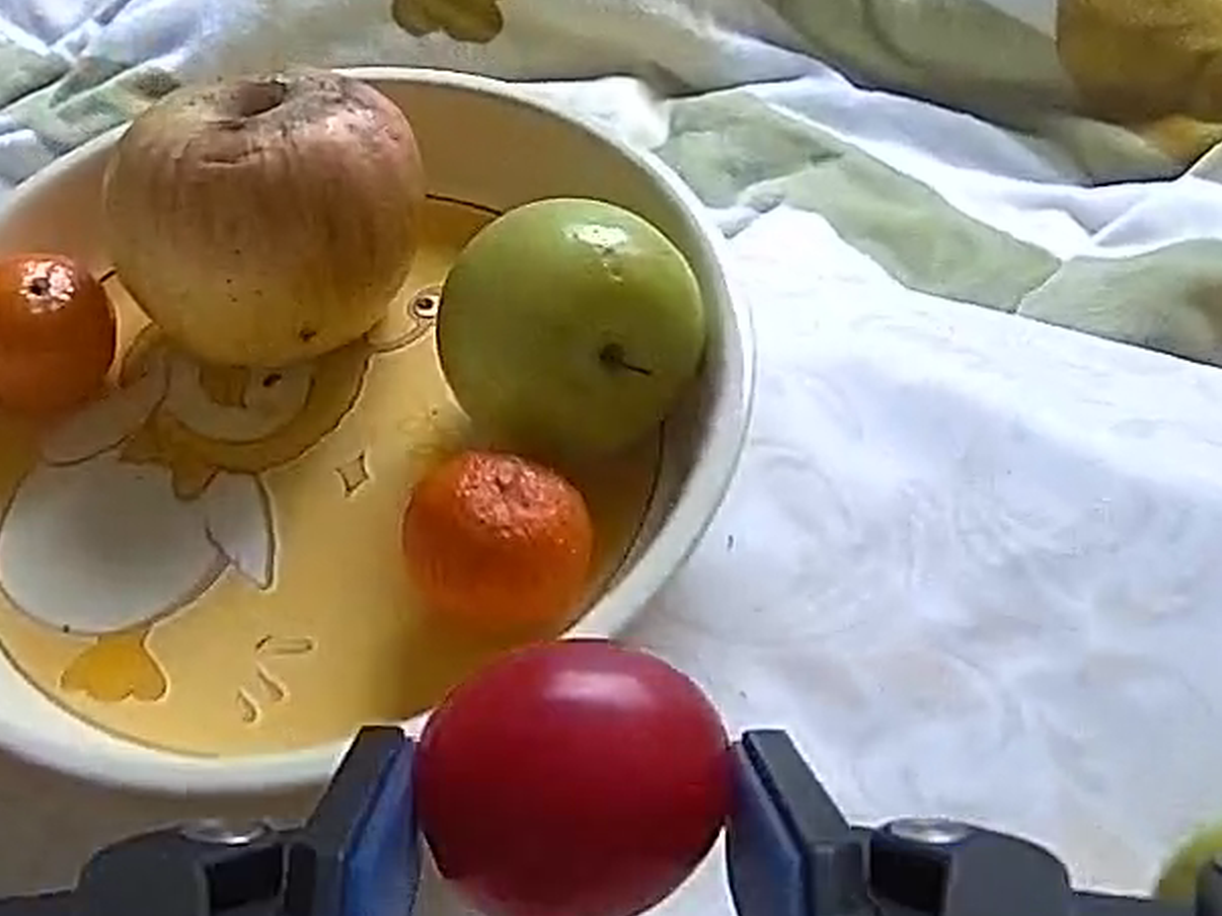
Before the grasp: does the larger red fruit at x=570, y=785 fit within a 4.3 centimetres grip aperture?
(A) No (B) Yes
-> B
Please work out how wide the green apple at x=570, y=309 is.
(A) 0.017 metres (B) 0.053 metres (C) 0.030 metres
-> B
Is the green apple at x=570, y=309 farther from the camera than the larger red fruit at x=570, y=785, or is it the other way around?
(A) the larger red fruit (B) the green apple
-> B
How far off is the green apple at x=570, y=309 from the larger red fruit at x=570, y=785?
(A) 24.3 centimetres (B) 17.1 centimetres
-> B
